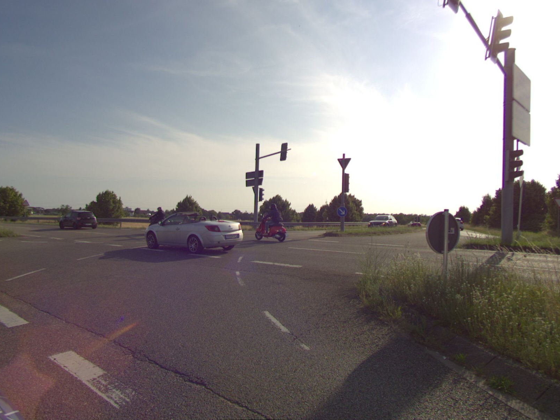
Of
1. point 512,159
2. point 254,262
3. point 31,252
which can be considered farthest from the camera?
point 512,159

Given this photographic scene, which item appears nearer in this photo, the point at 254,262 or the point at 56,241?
the point at 254,262

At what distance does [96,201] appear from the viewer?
48.5m

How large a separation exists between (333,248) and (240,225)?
4.38 meters

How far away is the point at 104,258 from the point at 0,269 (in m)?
2.74

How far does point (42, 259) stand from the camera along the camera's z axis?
10.5m

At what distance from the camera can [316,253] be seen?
463 inches

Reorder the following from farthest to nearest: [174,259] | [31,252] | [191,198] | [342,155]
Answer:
[191,198], [342,155], [31,252], [174,259]

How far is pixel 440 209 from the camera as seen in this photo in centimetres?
511

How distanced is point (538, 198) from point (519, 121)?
4280 centimetres

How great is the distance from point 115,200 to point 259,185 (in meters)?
29.4

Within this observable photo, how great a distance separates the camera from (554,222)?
3579cm

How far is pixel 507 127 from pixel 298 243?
9.14 m

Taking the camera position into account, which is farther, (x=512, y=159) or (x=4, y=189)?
(x=4, y=189)

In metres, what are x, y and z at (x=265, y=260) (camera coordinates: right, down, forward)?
(-0.42, 1.42, 10.07)

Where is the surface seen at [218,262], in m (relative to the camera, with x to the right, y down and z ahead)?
(-1.77, 1.45, 9.85)

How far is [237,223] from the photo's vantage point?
11.0 meters

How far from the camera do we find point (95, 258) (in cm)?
1060

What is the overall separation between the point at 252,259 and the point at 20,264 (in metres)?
6.67

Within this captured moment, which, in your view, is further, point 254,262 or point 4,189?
point 4,189

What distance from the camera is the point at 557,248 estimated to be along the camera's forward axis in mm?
11918

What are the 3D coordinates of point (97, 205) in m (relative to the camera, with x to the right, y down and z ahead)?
(-25.83, -0.64, 48.02)

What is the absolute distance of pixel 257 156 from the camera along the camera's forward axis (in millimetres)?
30260
